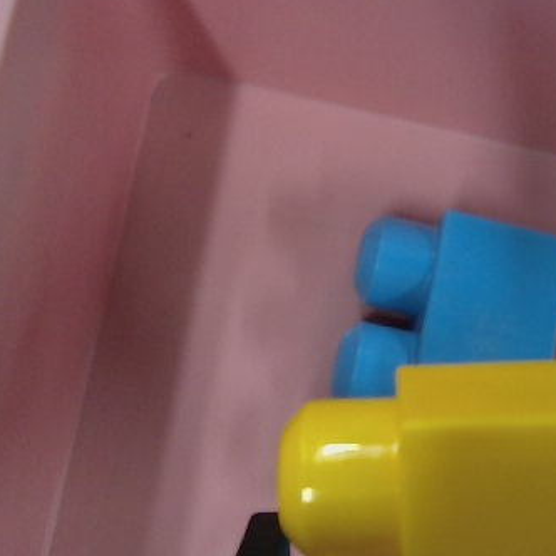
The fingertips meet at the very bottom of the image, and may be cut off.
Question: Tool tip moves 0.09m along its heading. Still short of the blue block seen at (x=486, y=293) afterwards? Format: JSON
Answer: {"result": false}

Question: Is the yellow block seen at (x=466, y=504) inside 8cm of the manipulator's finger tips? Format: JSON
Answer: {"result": true}

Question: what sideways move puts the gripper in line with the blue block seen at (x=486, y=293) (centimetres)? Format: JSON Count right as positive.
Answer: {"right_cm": 1.3}

